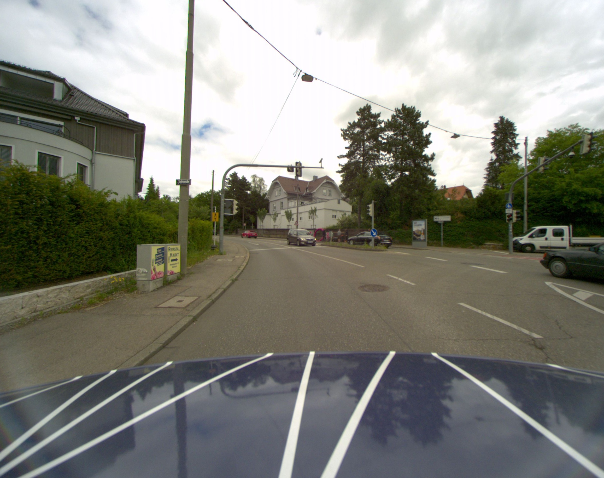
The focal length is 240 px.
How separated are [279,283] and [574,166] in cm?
2772

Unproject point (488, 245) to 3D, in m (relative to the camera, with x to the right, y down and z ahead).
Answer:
(17.70, 0.59, 21.58)

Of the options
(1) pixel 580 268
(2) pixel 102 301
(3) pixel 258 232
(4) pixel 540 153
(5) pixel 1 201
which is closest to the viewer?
(5) pixel 1 201

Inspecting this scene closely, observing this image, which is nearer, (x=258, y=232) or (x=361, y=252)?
(x=361, y=252)

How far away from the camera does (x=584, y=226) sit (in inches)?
750

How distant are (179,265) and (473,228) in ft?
82.2

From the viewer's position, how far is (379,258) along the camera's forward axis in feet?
42.0

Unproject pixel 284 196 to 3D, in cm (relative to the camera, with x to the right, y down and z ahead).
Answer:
(-387, -1018, 5680)

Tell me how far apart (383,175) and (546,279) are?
20064 millimetres

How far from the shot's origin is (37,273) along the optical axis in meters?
4.67

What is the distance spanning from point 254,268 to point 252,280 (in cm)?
253

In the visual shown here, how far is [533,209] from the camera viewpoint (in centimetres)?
1968

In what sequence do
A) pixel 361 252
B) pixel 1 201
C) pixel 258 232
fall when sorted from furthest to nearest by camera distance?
pixel 258 232, pixel 361 252, pixel 1 201

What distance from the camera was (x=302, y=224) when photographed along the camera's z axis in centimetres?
4792

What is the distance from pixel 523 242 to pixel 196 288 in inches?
924

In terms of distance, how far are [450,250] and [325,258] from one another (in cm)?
1327

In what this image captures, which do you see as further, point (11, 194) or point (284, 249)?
point (284, 249)

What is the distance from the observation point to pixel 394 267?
9929 mm

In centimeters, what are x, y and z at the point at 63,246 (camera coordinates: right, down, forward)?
(-489, 16, 516)

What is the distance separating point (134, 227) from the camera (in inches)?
291

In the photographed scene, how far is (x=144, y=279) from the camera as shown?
5.75 metres

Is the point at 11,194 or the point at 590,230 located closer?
the point at 11,194

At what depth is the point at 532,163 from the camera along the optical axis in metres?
22.6
